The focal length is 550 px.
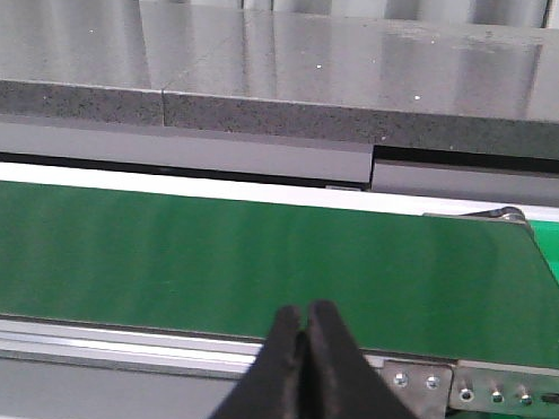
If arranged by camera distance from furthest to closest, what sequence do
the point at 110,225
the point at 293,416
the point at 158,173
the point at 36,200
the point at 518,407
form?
the point at 158,173
the point at 36,200
the point at 110,225
the point at 518,407
the point at 293,416

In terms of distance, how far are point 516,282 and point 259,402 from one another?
29.4cm

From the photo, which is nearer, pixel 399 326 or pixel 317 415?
pixel 317 415

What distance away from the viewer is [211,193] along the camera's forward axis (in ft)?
1.89

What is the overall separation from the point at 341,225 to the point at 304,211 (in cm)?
3.1

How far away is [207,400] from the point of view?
0.34 metres

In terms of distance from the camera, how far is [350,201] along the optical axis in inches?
22.73

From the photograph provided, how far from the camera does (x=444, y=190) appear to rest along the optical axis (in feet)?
1.95

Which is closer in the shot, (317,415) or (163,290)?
(317,415)

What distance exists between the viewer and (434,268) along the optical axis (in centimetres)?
34.3

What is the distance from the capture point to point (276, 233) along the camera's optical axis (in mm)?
375

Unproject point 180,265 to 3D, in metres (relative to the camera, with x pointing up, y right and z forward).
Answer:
(-0.034, -0.059, 0.337)

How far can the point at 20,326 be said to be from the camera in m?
0.29

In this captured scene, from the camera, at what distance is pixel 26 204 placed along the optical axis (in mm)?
399

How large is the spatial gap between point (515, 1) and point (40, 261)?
39.85 inches

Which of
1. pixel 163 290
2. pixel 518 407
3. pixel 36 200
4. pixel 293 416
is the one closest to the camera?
pixel 293 416

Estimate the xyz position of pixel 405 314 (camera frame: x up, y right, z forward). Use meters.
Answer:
(-0.057, 0.069, 0.302)

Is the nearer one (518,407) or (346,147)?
(518,407)

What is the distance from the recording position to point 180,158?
2.000 feet

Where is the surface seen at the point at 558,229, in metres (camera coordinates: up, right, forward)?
(-0.017, 0.240, 0.473)

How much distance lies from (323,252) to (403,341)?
9.0cm

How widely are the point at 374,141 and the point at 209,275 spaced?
0.29 metres

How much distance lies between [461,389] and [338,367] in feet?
0.69
